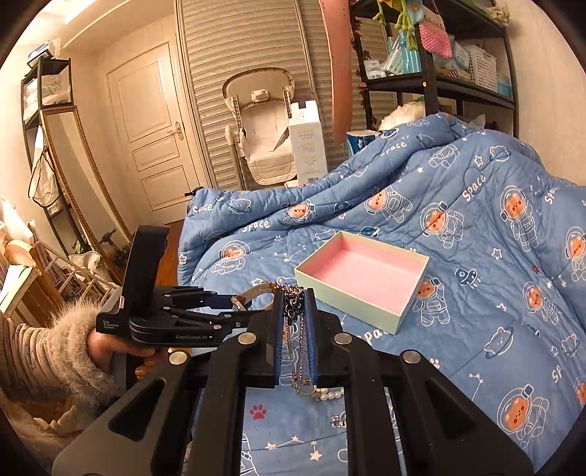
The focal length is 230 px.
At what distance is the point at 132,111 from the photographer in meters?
1.616

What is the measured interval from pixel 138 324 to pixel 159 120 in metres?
2.369

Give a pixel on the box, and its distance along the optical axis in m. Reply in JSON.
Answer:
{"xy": [352, 304], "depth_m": 0.324}

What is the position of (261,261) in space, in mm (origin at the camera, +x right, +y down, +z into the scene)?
(-67, 56, 483)

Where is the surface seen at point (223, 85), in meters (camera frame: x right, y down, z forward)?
(-0.468, -1.016, 1.223)

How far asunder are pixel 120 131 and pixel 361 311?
8.714 ft

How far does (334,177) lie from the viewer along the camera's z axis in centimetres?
61.8

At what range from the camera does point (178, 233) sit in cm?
201.6

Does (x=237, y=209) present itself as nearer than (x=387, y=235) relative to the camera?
No

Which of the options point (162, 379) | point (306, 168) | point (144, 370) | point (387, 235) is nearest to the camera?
point (162, 379)

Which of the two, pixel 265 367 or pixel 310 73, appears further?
pixel 310 73

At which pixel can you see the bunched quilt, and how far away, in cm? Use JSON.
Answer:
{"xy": [458, 165], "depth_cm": 35.7}

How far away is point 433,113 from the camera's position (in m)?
0.568

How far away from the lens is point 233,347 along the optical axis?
0.069 meters

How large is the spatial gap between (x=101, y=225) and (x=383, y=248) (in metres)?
2.544

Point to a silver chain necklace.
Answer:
(293, 311)

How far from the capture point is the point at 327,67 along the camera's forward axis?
4.424 feet

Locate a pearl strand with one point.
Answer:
(328, 394)

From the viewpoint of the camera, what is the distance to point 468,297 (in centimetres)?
30.0

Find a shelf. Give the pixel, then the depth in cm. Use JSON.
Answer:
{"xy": [440, 84], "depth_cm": 51.8}

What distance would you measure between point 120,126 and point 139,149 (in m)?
0.377

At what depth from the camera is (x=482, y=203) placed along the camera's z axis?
343 mm
